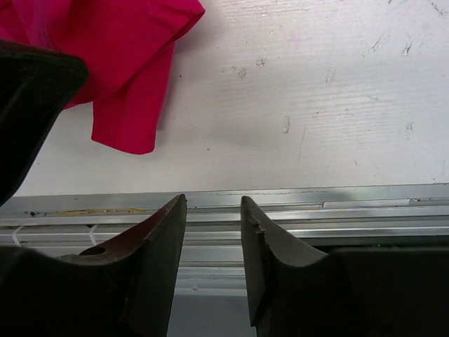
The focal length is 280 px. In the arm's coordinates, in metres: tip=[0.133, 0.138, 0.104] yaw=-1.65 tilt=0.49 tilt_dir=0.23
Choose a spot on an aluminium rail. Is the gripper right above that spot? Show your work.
Aluminium rail: at (316, 225)
Going straight down, the gripper lands at: (235, 148)
Gap right in the picture ≈ 0.079 m
Gap up in the picture ≈ -0.075 m
Picture right, in the arm's axes = (cos(yaw), sin(yaw)) = (cos(-1.65), sin(-1.65)) = (-0.079, -0.997)
Picture up, in the arm's axes = (-sin(yaw), cos(yaw)) = (0.997, -0.079)
Move = gap right × picture right + gap up × picture up = 0.079 × (-0.079, -0.997) + (-0.075) × (0.997, -0.079) = (-0.081, -0.073) m
New position = tip + move = (0.133, 0.138) + (-0.081, -0.073) = (0.052, 0.065) m
Distance to move = √((-0.081)² + (-0.073)²) = 0.109 m
Lined up (within 0.02 m)? 0.109 ≥ 0.02, so no
